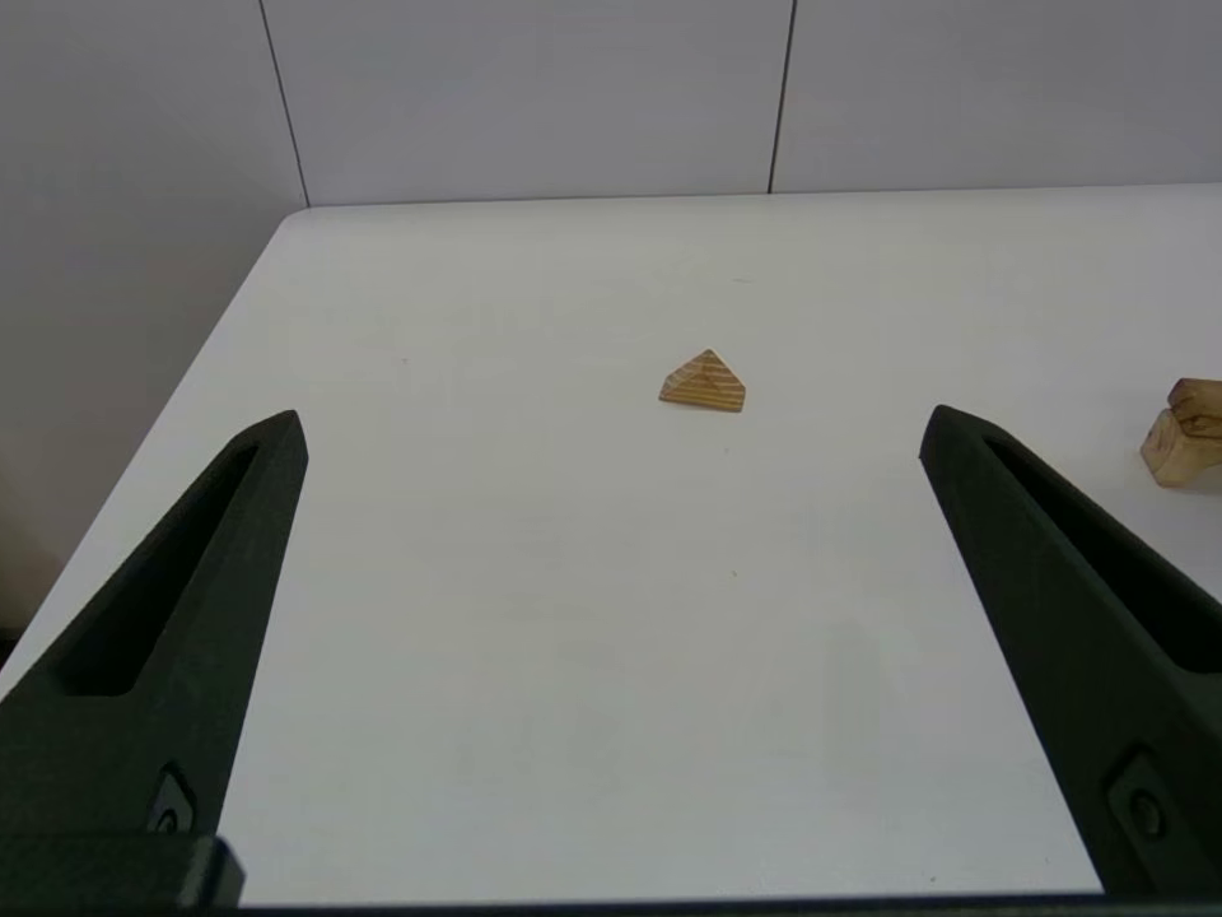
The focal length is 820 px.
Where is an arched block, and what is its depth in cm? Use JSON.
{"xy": [1185, 457], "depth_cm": 40.3}
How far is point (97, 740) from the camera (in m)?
0.065
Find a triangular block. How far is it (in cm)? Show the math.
Pixel: (705, 383)
Edges: (670, 373), (743, 384)
Span in the image = √((743 − 670)² + (384 − 373)²) = 74 px
True span ≈ 4.3 cm
Depth = focal length × true span ÷ span in the image = 820 × 4.3 ÷ 74 = 47.6 cm
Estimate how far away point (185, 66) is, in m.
0.632
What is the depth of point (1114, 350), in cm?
50.9
